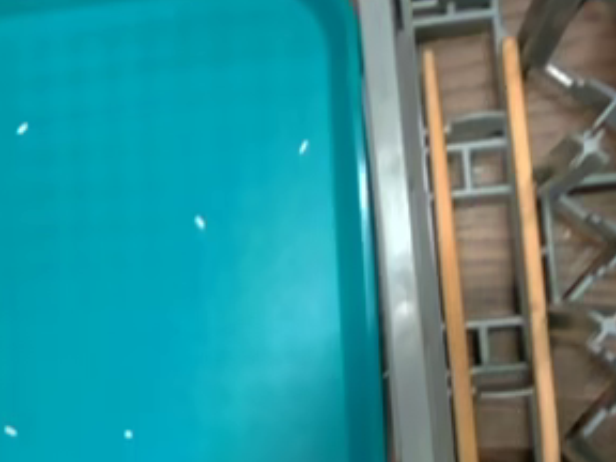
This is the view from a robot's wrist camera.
Q: Length of the straight line joining pixel (244,324) and pixel (559,221)?
Options: 5 inches | 4 inches
A: 5 inches
Q: Q: distance between pixel (210,296) and pixel (240,108)?
Options: 6 inches | 11 inches | 19 inches | 3 inches
A: 3 inches
Q: Please tell me the depth of pixel (88,343) as seen from the camera.
Options: 12 inches | 22 inches
A: 12 inches
Q: Pixel (242,105) is how far from pixel (345,274)?
Options: 1 inch | 2 inches | 3 inches
A: 3 inches
Q: At what distance from the camera does pixel (345,274) appear?
Options: 3 inches | 12 inches | 6 inches | 24 inches
A: 12 inches
Q: How far into the scene is pixel (244,324), counting from the camera?
Options: 12 inches | 80 inches | 43 inches | 23 inches
A: 12 inches
Q: What distance separates pixel (210,296) from the camera?
Options: 12 inches | 26 inches | 55 inches
A: 12 inches
Q: How far from the camera would you say pixel (559,221) is?
Options: 11 inches | 18 inches
A: 11 inches
